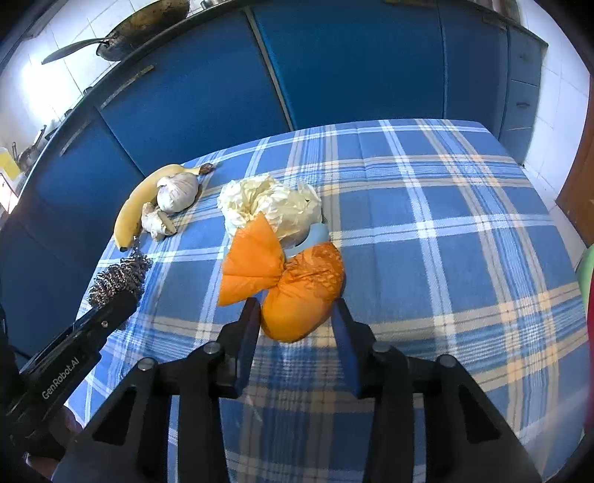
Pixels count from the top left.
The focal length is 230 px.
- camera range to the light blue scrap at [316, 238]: 14.1 centimeters.
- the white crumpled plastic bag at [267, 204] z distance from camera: 13.5 centimeters.
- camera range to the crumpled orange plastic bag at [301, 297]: 11.5 centimeters.
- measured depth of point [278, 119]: 45.3 centimeters.
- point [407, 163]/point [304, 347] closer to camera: Point [304, 347].
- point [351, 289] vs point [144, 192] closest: Point [351, 289].
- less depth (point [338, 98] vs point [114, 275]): Point [114, 275].
